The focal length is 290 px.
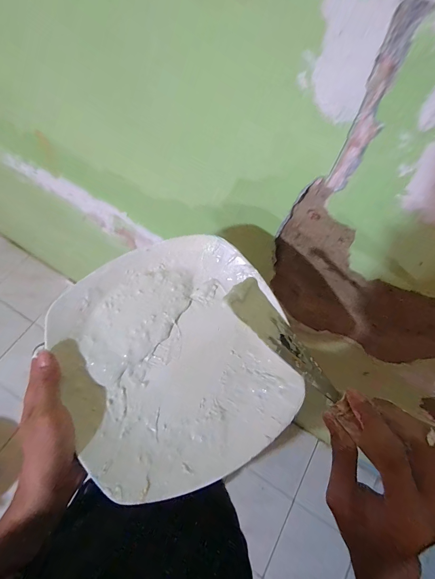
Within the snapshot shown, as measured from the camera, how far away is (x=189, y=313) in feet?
1.059

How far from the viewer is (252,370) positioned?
0.305m

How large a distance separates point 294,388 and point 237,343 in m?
0.071

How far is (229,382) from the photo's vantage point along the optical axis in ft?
0.996

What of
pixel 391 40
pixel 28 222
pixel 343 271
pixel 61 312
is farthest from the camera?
pixel 28 222

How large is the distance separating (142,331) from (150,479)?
13.7 centimetres

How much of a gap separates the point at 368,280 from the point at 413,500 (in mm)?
250

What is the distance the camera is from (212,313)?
324mm

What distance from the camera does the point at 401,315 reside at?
15.87 inches

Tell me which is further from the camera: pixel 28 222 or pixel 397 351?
pixel 28 222

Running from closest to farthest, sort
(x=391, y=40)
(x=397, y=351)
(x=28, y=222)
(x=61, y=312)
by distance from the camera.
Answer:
(x=391, y=40)
(x=61, y=312)
(x=397, y=351)
(x=28, y=222)

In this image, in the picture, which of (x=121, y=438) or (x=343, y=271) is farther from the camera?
(x=343, y=271)

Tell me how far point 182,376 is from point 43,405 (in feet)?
0.416

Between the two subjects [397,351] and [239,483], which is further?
[239,483]

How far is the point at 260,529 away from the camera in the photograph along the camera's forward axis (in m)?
1.274

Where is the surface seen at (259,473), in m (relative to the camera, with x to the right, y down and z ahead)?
(0.194, 0.857, 1.366)

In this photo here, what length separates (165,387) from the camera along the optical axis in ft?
0.994

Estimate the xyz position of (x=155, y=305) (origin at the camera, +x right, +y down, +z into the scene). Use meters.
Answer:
(-0.067, 0.017, 0.316)

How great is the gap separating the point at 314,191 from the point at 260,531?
4.927 ft

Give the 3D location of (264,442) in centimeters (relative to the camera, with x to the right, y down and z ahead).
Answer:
(4.3, 14.2, 27.3)

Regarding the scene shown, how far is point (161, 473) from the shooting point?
10.69 inches

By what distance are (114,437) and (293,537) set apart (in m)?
1.457

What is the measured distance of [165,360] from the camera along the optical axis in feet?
1.015
